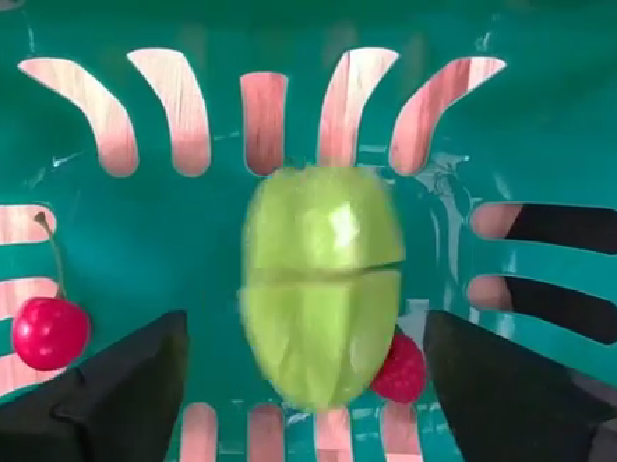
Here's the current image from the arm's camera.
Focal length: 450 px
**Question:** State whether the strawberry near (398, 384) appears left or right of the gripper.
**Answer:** Right.

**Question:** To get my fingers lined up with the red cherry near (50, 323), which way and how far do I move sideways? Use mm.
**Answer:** 88 millimetres left.

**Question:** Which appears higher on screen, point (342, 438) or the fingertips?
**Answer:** The fingertips.

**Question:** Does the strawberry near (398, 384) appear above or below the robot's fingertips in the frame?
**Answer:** Below.

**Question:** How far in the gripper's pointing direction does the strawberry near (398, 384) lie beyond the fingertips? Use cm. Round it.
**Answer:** 4 centimetres.

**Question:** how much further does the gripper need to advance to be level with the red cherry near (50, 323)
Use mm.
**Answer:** 41 millimetres.

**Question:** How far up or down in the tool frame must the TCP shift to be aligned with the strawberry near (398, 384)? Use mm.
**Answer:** 43 millimetres down.

